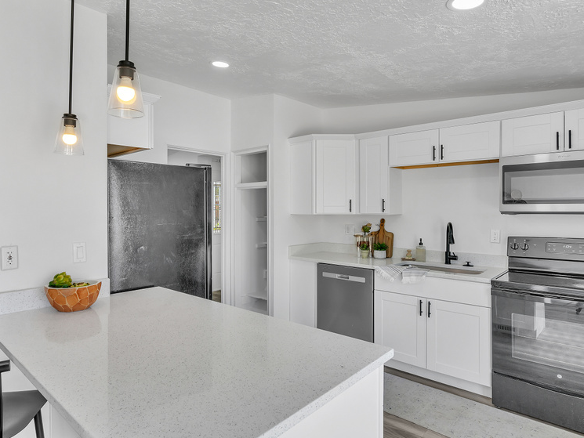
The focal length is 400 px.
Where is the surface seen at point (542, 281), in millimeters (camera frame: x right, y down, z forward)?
(1661, 416, 2757)

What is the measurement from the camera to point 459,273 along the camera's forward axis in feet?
10.3

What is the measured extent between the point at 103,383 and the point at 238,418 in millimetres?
427

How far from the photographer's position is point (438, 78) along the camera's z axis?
3043 mm

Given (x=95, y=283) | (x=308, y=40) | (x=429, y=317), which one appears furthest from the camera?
(x=429, y=317)

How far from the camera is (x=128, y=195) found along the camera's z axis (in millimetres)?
2514

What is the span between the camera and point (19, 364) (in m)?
1.22

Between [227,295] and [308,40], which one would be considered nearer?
[308,40]

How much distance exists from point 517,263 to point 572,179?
0.76 m

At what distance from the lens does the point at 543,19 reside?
6.75 feet

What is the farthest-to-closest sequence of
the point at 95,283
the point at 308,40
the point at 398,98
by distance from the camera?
the point at 398,98 → the point at 308,40 → the point at 95,283

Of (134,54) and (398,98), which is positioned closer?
(134,54)

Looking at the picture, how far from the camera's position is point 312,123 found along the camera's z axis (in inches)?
164

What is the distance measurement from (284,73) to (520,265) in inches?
93.0

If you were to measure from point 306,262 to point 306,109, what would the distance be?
1.56 metres

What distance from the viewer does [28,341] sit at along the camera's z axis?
1.40 m

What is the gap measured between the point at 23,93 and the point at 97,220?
700 mm

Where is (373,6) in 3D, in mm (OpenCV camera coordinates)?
(402, -1059, 2004)

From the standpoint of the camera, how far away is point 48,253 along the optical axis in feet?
6.22

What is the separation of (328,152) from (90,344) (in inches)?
110

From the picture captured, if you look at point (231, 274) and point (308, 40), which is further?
point (231, 274)

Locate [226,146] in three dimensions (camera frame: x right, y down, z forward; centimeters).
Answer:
(-65, -72, 391)

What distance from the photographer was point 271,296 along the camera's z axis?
3.76m
